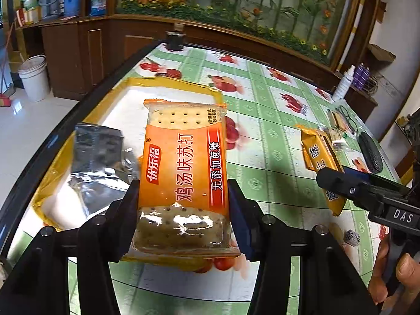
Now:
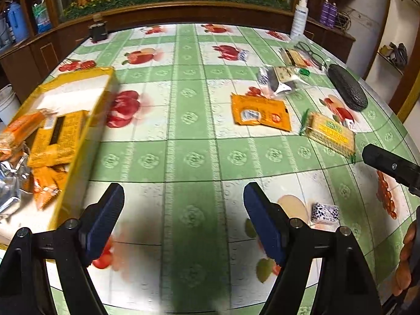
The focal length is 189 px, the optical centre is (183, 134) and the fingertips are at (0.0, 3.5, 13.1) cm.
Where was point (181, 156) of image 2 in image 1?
[276, 184]
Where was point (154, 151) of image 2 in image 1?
[258, 177]
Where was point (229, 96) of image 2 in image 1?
[300, 145]
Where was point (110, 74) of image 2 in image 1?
[215, 96]
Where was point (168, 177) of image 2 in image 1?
[270, 199]
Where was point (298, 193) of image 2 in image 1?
[339, 222]
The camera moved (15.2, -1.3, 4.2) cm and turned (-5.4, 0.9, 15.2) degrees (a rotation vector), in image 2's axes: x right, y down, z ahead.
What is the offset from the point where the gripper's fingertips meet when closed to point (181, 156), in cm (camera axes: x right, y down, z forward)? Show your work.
Same point in image 1: (276, 184)
Lens distortion: too large to triangulate
Depth by eye ≈ 21.9 cm
Right of the camera = (x − centre x) × depth ÷ focal length = (181 − 183) × 21.9 ÷ 189 = -0.2 cm
Down from the camera = (y − centre y) × depth ÷ focal length = (156 − 134) × 21.9 ÷ 189 = 2.5 cm
Offset = (right, down, depth) − fingertips = (-0.2, 2.5, 21.9) − (0.0, 3.5, 13.1) = (-0.2, -1.0, 8.8) cm
Is that point where the fingertips would close? no
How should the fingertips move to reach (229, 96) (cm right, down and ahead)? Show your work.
Same point in image 1: (300, 145)
Lens distortion: too large to triangulate
Depth by eye ≈ 29.0 cm
Right of the camera ≈ 7.3 cm
Down from the camera ≈ -6.0 cm
Offset = (right, down, depth) − fingertips = (7.3, -6.0, 29.0) − (0.0, 3.5, 13.1) = (7.3, -9.5, 15.9) cm
Is that point where the fingertips would close? no
